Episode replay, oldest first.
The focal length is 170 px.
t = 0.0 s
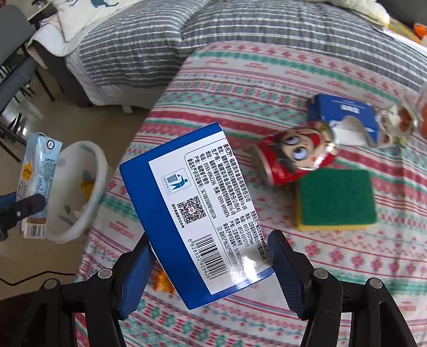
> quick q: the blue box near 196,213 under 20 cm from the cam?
yes
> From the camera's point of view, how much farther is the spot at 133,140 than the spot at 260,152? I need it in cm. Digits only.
9.6
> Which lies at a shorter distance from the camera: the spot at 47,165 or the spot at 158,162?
spot at 158,162
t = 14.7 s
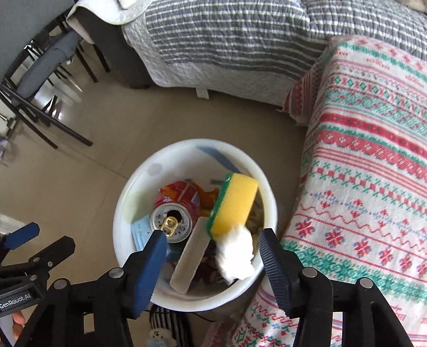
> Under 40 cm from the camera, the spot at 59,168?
no
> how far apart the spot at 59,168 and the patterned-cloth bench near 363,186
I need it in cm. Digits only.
107.4
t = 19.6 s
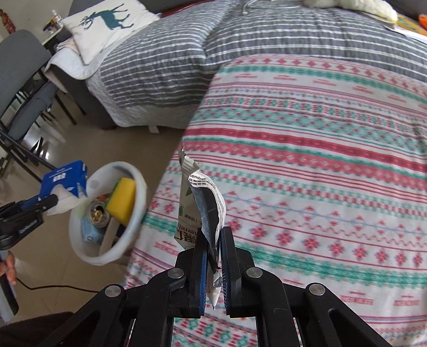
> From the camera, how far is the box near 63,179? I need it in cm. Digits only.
24.4
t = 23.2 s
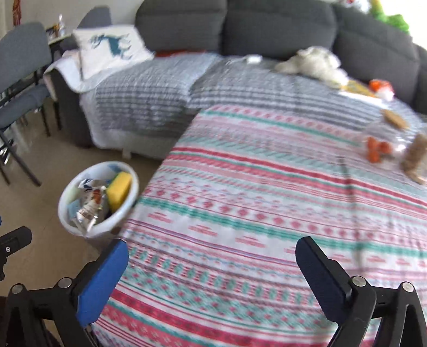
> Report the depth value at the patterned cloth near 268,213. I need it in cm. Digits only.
28.6
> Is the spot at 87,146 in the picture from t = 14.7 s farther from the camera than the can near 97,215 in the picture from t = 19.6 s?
yes
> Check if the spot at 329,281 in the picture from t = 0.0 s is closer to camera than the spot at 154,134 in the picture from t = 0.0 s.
yes
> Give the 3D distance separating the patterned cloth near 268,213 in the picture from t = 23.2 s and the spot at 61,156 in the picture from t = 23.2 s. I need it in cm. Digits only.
115.1
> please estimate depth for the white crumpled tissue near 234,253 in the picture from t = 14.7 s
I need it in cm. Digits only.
13.7
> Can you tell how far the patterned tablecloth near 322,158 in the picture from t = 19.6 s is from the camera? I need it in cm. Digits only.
20.6
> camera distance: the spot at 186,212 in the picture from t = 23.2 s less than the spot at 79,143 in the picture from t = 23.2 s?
yes
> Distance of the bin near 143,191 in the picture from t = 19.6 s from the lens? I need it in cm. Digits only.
27.3
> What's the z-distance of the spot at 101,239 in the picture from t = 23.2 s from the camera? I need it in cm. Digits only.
28.6
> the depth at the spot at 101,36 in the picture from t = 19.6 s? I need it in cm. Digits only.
55.0
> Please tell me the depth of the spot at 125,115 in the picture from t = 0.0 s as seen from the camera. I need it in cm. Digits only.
74.5
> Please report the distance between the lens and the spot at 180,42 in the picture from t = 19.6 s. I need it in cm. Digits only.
42.2
